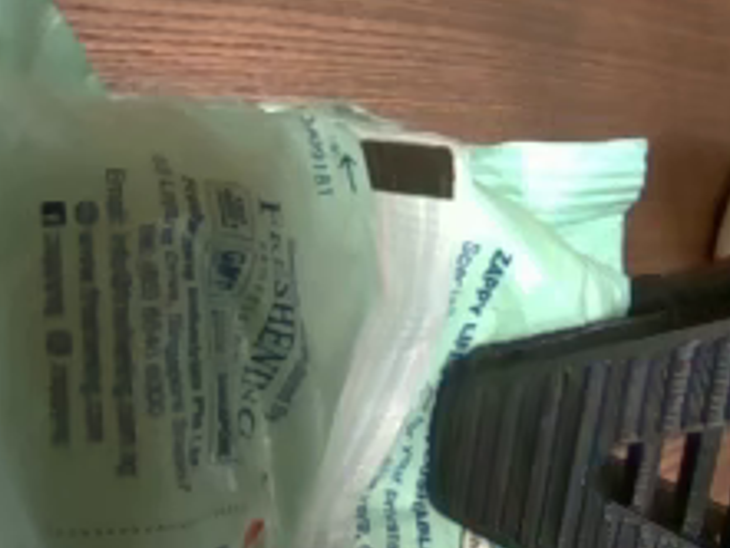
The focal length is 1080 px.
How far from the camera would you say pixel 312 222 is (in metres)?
0.10

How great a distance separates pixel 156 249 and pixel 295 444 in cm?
3.0

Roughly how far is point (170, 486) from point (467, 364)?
4.4cm

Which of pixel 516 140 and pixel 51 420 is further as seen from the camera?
pixel 516 140

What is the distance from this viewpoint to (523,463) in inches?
4.34

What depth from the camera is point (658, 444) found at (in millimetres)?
109

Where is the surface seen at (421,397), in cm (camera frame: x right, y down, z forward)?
(0.5, 1.3, 11.1)

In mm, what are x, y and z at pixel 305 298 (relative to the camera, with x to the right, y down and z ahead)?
(-5, 2, 95)

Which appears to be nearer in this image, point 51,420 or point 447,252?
point 51,420

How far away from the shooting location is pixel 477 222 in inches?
4.29

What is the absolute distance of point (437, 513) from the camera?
0.11 metres

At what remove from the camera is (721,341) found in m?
0.11

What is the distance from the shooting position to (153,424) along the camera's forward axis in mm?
74

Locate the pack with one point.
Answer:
(229, 354)

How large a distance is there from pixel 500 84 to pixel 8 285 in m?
0.21

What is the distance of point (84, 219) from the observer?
0.242ft

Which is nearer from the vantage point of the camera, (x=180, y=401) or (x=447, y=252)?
(x=180, y=401)
